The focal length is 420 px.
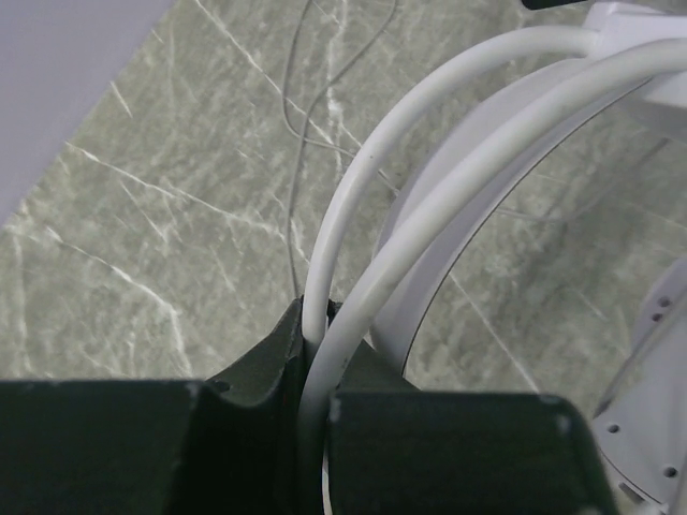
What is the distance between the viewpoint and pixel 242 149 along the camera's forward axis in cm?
44.6

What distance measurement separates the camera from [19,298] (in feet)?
1.553

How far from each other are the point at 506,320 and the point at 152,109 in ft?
1.457

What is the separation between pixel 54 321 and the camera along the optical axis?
17.96 inches

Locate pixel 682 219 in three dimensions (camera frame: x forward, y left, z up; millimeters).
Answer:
(336, -275, 33)

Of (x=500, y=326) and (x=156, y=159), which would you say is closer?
(x=500, y=326)

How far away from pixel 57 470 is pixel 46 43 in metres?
0.560

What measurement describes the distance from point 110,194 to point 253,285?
214 mm

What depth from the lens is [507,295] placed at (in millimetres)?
355

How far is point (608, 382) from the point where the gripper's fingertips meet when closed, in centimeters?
28.7

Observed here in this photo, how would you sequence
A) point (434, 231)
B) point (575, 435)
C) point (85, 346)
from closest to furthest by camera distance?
point (575, 435) → point (434, 231) → point (85, 346)

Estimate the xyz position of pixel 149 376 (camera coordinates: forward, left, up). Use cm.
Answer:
(41.6, 19.2, -11.6)

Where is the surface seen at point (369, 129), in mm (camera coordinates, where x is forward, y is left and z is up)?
(417, -27, 130)

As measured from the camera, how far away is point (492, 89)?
39.5 cm

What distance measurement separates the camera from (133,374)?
42.1 cm

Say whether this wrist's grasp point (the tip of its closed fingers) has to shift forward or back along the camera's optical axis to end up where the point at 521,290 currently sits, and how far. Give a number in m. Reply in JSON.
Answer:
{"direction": "forward", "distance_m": 0.204}

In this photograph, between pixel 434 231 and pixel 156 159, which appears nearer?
pixel 434 231

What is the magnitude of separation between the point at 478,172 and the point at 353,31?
0.436 metres

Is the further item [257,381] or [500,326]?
[500,326]

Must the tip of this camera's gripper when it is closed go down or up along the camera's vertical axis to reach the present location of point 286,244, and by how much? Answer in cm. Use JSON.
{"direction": "up", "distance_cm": 3.3}

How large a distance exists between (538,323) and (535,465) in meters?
0.349

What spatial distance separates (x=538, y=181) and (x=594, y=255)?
7.8 cm

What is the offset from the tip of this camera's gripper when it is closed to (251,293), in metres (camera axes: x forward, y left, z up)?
(0.260, 0.082, -0.015)

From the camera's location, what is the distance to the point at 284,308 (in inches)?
15.68

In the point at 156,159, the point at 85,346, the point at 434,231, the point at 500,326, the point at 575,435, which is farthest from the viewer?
the point at 156,159

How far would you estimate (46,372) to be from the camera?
17.50 inches

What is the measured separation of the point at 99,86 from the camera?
1.657 feet
